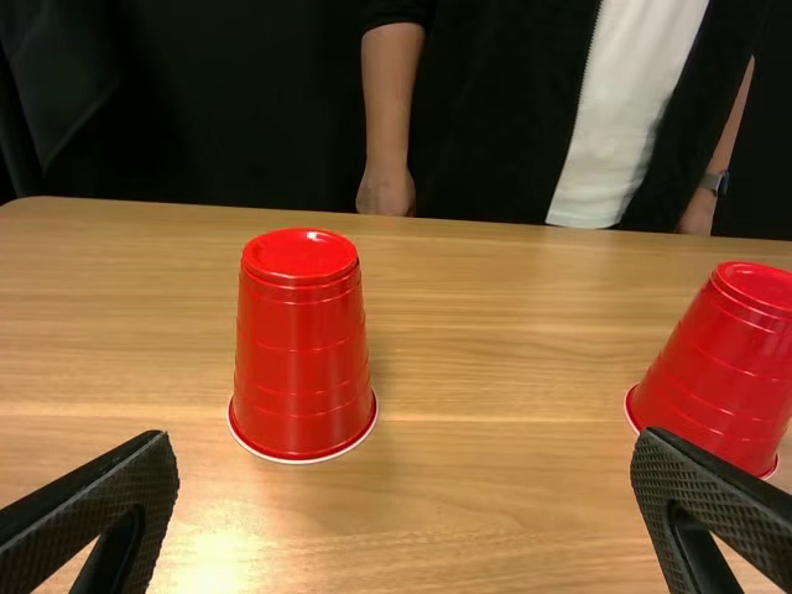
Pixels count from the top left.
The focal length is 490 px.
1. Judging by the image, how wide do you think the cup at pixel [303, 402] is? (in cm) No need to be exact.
roughly 7 centimetres
